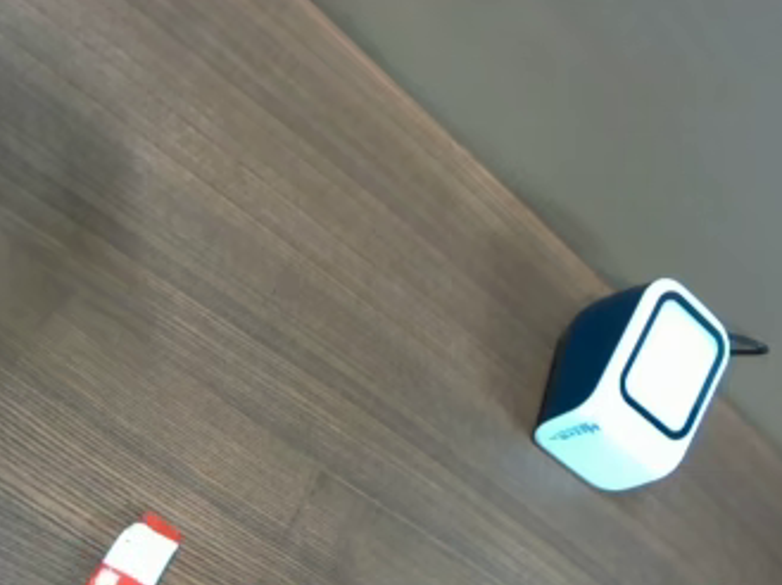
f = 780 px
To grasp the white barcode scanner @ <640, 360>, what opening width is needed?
roughly 10.1 cm
